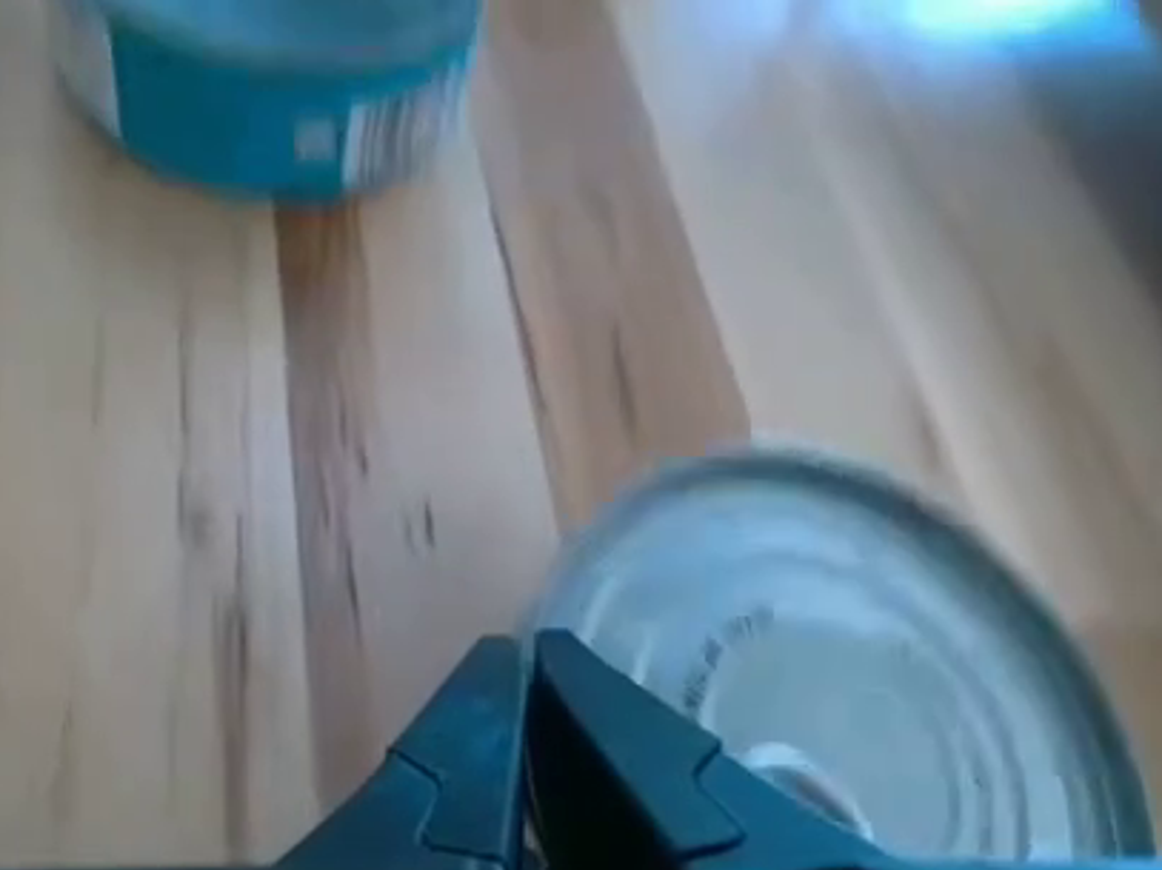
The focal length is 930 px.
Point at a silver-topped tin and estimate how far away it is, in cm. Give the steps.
Pixel: (846, 686)
Edge pixels: (623, 495), (1156, 844)
Span in the image = √((1156 - 623)² + (844 - 495)²) = 637 px
Real span ≈ 8.8 cm
Distance from the camera = focal length × real span / span in the image = 930 × 8.8 / 637 = 12.8 cm
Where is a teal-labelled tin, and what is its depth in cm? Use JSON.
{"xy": [266, 84], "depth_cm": 15.5}
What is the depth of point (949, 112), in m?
0.247
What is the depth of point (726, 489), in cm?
14.2
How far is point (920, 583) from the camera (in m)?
0.138
